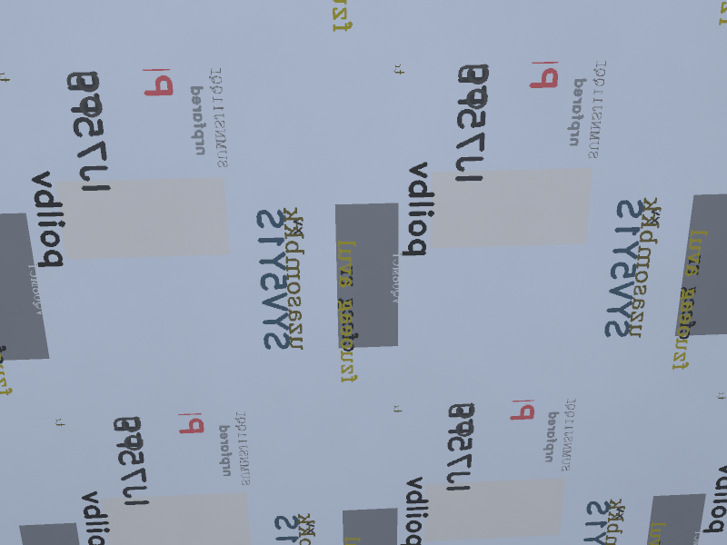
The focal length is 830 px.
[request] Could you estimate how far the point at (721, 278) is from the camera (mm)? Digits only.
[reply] 259
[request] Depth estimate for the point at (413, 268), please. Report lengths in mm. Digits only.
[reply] 251
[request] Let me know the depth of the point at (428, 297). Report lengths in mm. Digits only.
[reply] 255
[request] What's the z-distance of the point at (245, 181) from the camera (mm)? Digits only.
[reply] 239
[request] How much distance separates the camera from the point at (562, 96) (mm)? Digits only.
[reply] 235
